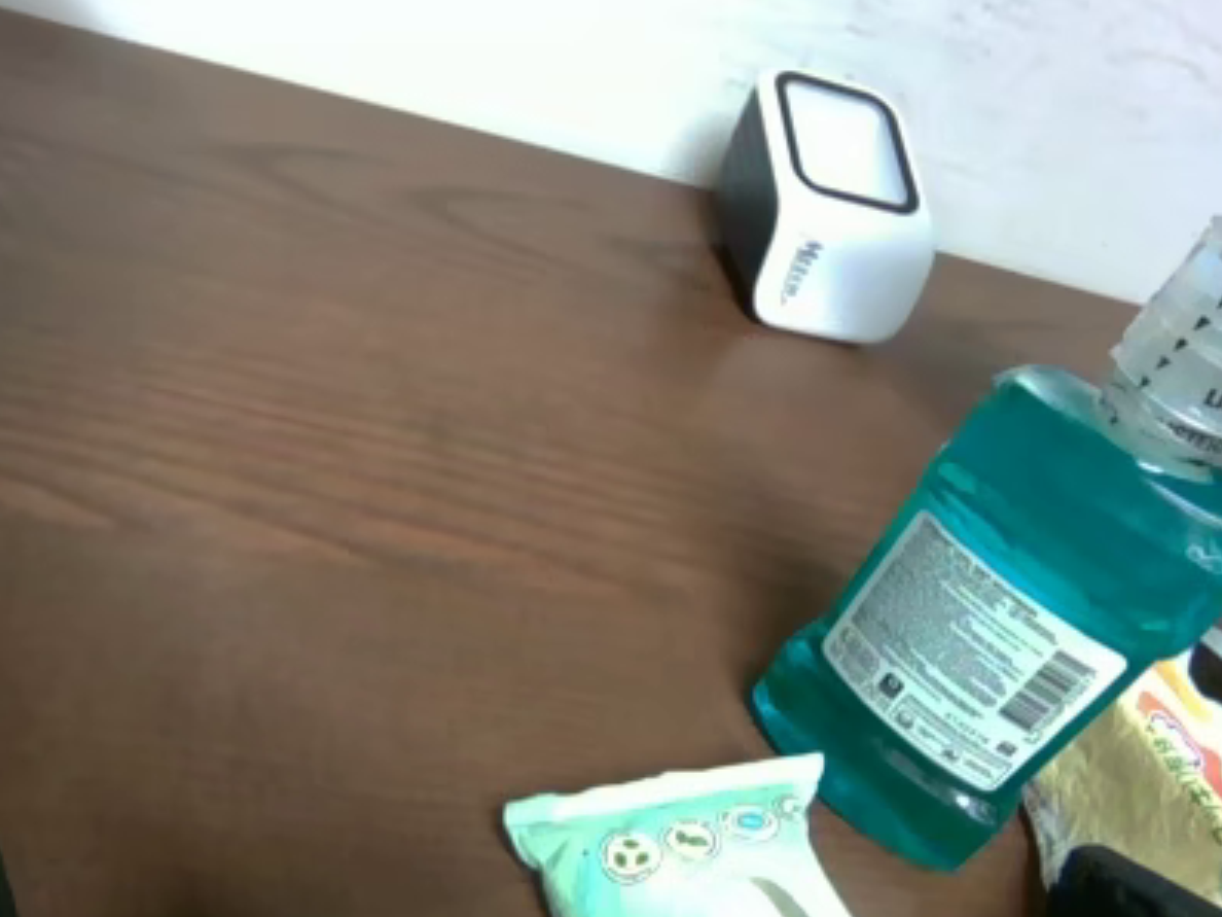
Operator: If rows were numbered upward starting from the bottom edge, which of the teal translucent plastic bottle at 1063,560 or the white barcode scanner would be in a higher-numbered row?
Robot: The white barcode scanner.
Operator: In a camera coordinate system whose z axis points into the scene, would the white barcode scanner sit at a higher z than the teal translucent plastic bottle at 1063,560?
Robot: Yes.
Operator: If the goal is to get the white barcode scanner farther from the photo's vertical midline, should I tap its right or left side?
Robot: Left.
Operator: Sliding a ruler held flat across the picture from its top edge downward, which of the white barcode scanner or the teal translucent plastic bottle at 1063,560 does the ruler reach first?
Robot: The white barcode scanner.
